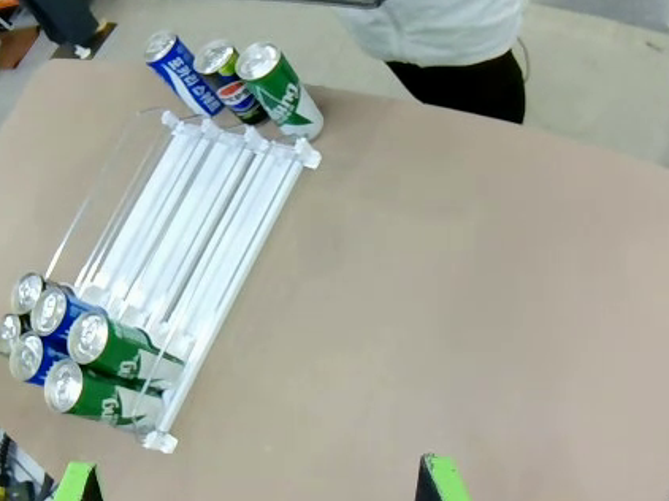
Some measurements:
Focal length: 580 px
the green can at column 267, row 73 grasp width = 4.9cm
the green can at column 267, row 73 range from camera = 56.7cm
